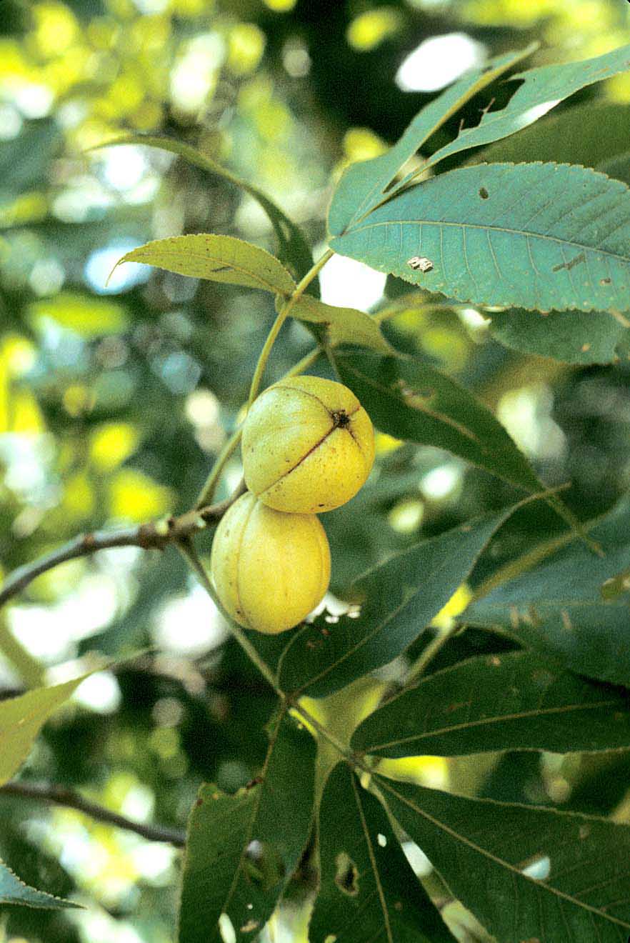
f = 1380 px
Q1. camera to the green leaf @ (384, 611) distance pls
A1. ~375 millimeters

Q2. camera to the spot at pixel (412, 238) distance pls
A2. ~317 millimeters

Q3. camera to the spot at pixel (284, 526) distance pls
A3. ~354 millimeters

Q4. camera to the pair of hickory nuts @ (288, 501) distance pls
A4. ~341 millimeters

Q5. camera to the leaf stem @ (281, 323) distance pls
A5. ~339 millimeters

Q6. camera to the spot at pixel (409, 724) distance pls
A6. ~370 millimeters

